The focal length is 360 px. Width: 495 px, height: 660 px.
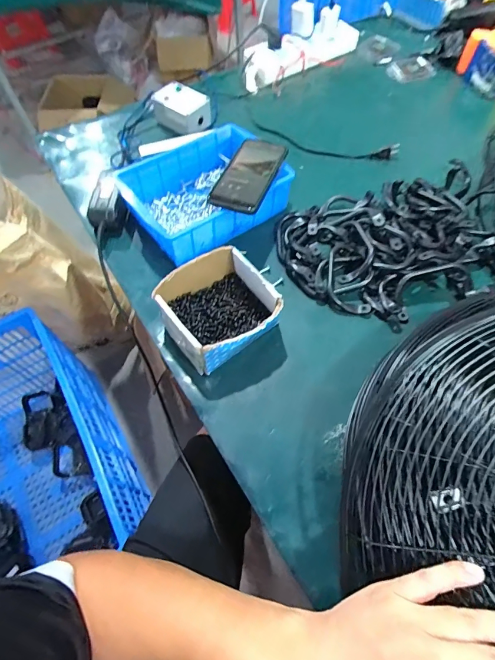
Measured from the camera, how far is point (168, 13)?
1839 mm

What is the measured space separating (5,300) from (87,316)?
235 mm

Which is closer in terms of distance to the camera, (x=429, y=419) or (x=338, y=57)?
(x=429, y=419)

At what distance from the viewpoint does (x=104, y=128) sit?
0.814 metres

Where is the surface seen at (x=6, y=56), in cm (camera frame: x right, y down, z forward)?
(-138.8, -157.4, 209.0)

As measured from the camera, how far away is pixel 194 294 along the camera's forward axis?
503mm

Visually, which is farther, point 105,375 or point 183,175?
point 105,375

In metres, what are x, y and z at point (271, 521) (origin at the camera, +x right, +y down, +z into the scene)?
(0.026, 0.207, 0.392)

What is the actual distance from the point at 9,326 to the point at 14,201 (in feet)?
1.220

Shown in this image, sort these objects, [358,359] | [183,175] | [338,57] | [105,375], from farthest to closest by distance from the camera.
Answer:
[105,375], [338,57], [183,175], [358,359]

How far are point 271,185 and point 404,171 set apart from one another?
316mm

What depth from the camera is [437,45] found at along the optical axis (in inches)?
33.59

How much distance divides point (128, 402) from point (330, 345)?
107.2 centimetres

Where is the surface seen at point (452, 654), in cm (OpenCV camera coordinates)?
(13.3, 21.0, 23.5)

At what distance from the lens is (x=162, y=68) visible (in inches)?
77.90

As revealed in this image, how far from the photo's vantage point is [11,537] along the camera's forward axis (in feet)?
3.314

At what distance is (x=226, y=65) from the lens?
0.845 m

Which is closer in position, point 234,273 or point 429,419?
point 429,419

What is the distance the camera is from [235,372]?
48.4 centimetres

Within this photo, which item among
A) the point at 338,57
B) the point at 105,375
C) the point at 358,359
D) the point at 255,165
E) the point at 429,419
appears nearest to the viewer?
the point at 429,419

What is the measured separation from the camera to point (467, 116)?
0.776 metres

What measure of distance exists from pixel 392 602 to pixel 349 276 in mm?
387

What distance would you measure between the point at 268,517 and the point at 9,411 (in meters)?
1.359
